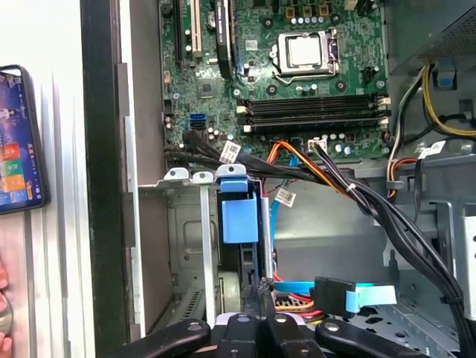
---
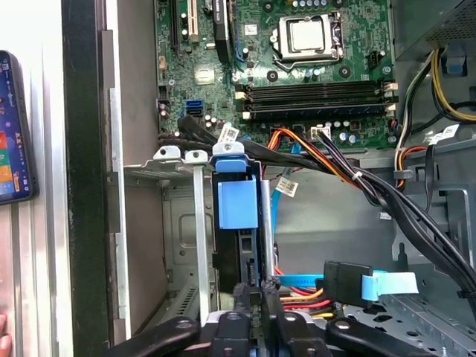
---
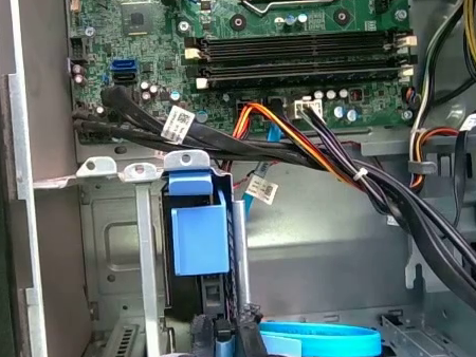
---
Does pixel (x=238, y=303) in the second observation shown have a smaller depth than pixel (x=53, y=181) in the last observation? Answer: Yes
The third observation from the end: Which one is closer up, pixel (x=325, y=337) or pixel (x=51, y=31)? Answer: Pixel (x=325, y=337)
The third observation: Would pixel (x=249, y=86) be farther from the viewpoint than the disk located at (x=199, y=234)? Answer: Yes
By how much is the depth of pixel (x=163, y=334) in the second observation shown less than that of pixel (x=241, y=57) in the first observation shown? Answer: 22.6 centimeters
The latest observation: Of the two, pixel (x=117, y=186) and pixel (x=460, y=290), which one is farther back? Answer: Pixel (x=117, y=186)
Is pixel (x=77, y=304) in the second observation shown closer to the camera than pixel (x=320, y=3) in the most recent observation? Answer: Yes
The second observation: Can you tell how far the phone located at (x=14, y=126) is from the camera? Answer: 31.6 centimeters
